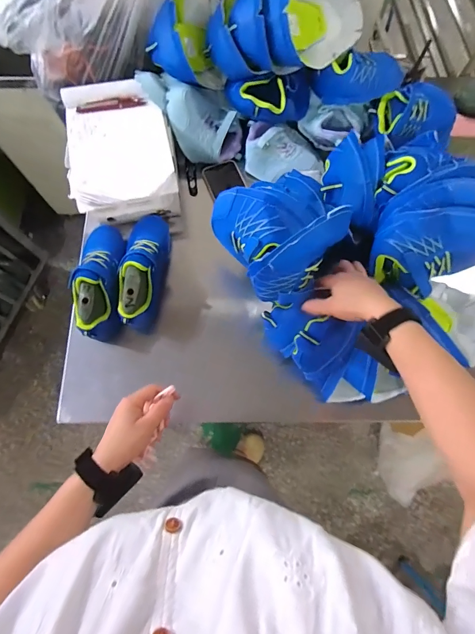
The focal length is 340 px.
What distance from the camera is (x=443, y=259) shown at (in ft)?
1.850

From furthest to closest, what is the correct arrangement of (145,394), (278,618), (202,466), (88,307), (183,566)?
(202,466)
(88,307)
(145,394)
(183,566)
(278,618)

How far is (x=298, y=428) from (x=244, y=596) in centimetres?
114.1

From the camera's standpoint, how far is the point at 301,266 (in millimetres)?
461

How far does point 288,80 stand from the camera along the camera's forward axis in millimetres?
655

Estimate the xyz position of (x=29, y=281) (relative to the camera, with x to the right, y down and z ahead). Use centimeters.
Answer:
(-81.3, -14.3, 128.4)

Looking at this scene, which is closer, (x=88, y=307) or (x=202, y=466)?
(x=88, y=307)

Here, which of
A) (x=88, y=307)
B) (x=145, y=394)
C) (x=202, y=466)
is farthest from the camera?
(x=202, y=466)

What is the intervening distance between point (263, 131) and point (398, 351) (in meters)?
0.554

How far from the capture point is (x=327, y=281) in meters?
0.488

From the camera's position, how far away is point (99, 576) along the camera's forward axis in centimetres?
23.7

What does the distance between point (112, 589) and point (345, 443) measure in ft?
4.025

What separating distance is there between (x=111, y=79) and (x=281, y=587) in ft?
2.863

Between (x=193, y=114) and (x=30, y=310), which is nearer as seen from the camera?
(x=193, y=114)

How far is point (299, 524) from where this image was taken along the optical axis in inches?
10.73

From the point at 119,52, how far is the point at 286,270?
22.59 inches

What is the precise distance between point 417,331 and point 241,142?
578 millimetres

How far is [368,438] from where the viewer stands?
52.02 inches

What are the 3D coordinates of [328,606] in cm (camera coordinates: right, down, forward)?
(5.3, 16.9, 20.9)

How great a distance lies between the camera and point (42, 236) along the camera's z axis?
1.580 metres

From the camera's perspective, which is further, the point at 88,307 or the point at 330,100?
the point at 330,100

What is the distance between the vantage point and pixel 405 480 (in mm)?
1077

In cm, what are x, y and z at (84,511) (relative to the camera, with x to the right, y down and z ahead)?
(-17.1, 21.6, 38.1)
